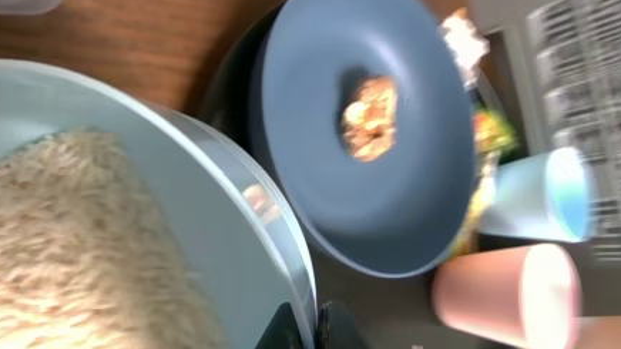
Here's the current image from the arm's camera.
Estimate how far from the lens point 476,339 is. Report lengths in cm. No need to be exact. Just the number.

41

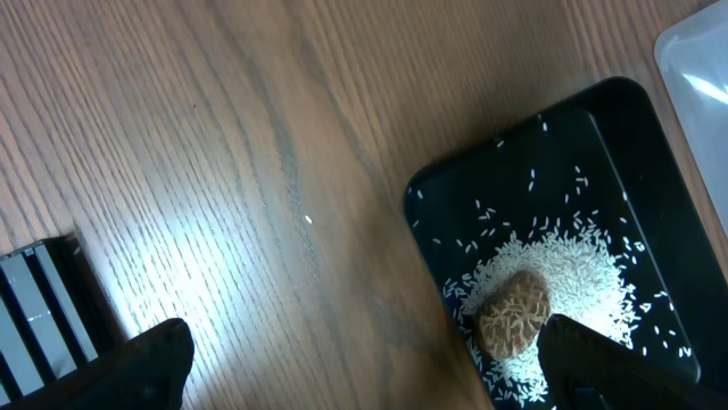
Estimate how far from the lens point 230,146 is. Report lengths in cm. No need to be exact. Just the number.

25

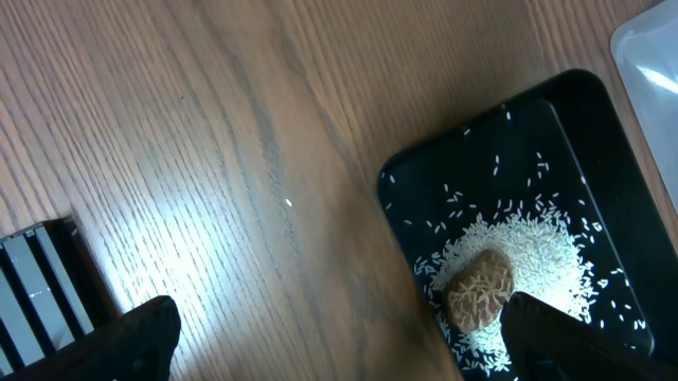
Estimate how far from the lens point 30,65 is. Report lengths in cm. No need to be exact. Just the number.

23

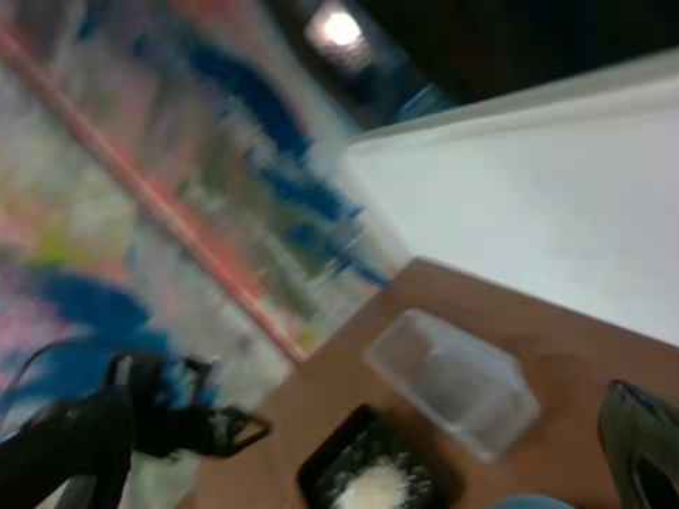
Estimate how far from the lens point 115,195 is. Report lengths in cm. No need to be exact. Just the number.

107

